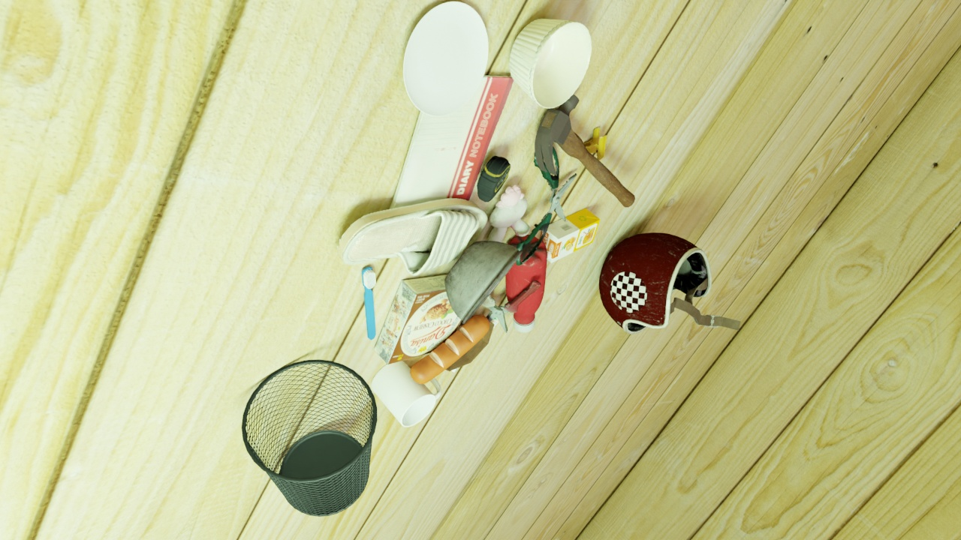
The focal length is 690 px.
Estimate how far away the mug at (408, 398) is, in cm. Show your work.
Edges: (380, 369), (427, 417)
Physical span across the line of sight ≈ 11.7 cm
Span in pixels = sqrt((427 - 380)^2 + (417 - 369)^2) = 67 px
Distance from the camera = focal length * physical span / span in pixels = 690 * 11.7 / 67 = 120.5 cm
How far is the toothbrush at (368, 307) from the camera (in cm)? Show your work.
Edges: (368, 265), (368, 339)
Physical span across the line of sight ≈ 11.1 cm
Span in pixels = 339 - 265 = 74 px
Distance from the camera = focal length * physical span / span in pixels = 690 * 11.1 / 74 = 103.5 cm
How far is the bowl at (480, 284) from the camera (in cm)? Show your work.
Edges: (513, 245), (457, 317)
Physical span across the line of sight ≈ 14.1 cm
Span in pixels = sqrt((513 - 457)^2 + (317 - 245)^2) = 91 px
Distance from the camera = focal length * physical span / span in pixels = 690 * 14.1 / 91 = 106.9 cm
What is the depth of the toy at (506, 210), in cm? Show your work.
Edges: (516, 184), (516, 235)
Physical span across the line of sight ≈ 8.2 cm
Span in pixels = 235 - 184 = 51 px
Distance from the camera = focal length * physical span / span in pixels = 690 * 8.2 / 51 = 110.9 cm
